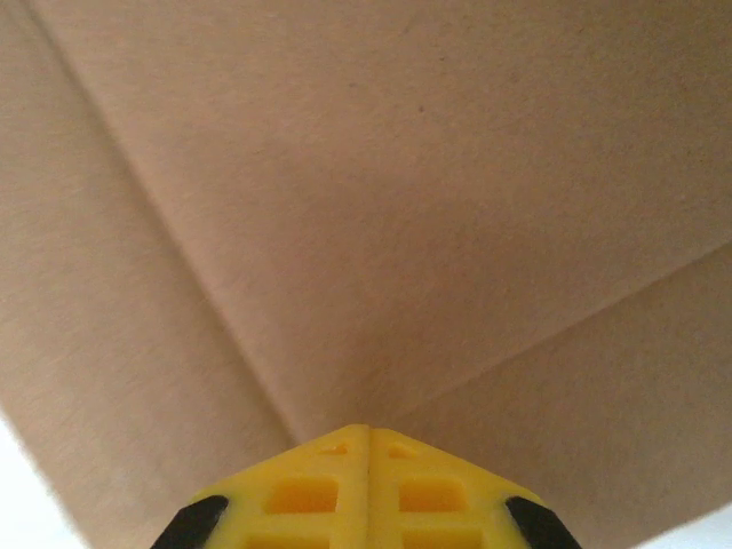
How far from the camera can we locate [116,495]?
10.3cm

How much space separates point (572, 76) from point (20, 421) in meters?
0.143

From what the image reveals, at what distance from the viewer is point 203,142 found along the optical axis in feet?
0.314

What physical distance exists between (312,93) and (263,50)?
14 millimetres

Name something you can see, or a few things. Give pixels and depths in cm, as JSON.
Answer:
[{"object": "cardboard", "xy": [378, 195], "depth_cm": 9.6}]

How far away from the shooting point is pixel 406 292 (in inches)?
3.86

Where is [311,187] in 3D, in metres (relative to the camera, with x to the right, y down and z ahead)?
(-0.012, -0.019, 0.096)

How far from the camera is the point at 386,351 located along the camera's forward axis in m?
0.099

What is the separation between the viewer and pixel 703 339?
0.323ft

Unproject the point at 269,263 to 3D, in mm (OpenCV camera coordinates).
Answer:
(-21, -3, 98)

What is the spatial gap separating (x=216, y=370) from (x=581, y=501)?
0.289ft

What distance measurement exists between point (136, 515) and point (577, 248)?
0.382 feet

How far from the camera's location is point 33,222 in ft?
0.320

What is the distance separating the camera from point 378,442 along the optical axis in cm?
8.3

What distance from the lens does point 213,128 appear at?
9.5cm
